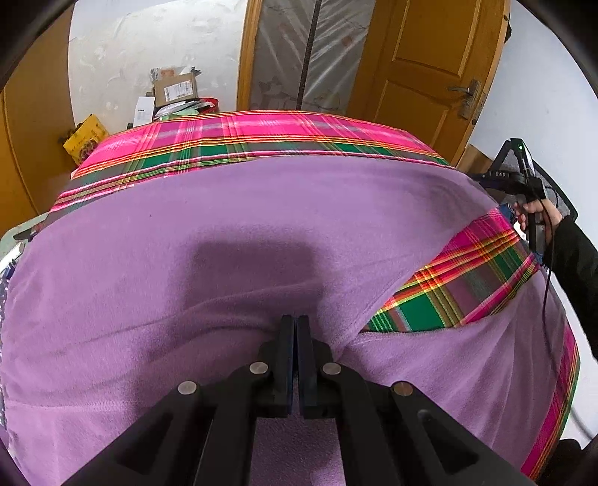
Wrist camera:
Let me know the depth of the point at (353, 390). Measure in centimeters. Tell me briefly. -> 6.4 centimetres.
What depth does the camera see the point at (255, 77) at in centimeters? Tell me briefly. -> Approximately 105.8 centimetres.
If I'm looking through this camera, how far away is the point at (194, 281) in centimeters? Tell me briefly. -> 13.6 centimetres from the camera.
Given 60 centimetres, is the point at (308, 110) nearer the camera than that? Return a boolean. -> false
